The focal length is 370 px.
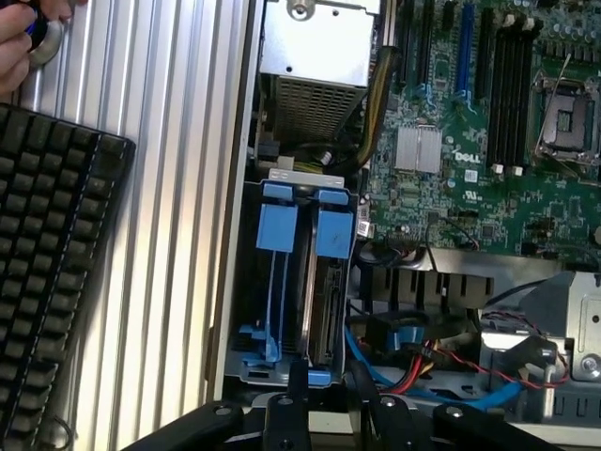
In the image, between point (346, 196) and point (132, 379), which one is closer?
point (346, 196)

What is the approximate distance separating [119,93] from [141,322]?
0.225 metres

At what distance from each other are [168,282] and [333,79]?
253mm

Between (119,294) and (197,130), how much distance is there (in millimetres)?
178

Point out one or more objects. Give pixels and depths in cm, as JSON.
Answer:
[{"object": "black computer keyboard", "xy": [52, 272], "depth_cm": 31.6}]

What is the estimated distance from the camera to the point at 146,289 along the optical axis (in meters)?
0.359

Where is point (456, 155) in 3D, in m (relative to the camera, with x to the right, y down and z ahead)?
(0.154, -0.073, 0.361)

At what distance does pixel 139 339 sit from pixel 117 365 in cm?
3.2

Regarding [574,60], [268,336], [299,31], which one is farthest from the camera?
[574,60]

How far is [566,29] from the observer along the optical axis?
368mm

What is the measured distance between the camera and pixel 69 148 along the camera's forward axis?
321 millimetres

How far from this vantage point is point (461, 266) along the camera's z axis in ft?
1.226

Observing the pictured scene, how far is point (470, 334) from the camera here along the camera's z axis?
0.911 feet

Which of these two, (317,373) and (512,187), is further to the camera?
(512,187)

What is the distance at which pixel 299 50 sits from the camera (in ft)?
0.673

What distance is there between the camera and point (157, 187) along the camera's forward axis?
362 millimetres

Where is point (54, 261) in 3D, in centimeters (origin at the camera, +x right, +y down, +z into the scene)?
(-21.3, 2.8, 31.7)

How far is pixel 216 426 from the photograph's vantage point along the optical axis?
0.086m
